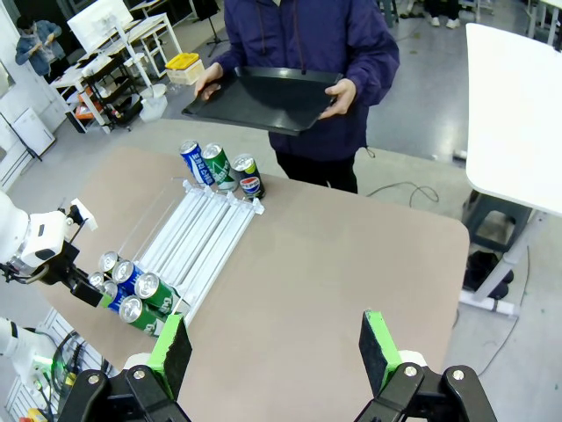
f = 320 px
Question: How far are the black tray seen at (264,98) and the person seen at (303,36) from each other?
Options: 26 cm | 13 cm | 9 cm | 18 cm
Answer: 18 cm

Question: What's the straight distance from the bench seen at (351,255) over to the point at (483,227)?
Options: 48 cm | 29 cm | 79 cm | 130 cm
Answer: 130 cm

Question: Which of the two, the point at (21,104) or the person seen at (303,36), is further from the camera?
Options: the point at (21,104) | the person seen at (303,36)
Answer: the point at (21,104)

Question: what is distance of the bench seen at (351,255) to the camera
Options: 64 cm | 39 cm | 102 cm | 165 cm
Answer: 64 cm

